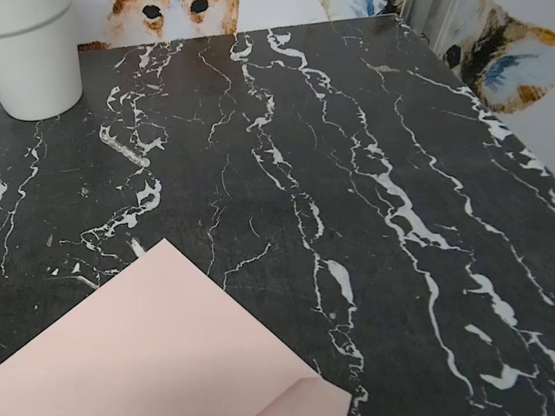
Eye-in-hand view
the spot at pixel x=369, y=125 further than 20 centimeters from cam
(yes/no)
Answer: Yes
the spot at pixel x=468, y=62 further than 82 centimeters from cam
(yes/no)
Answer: No
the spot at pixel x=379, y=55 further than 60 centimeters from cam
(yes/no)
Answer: No
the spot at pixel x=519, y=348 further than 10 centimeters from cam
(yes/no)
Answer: Yes
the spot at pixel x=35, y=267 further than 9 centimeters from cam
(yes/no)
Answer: Yes
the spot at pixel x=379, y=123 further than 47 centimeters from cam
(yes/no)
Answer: No
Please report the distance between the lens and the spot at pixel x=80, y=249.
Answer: 21.3 centimeters
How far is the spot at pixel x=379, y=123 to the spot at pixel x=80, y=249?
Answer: 22.6 centimeters
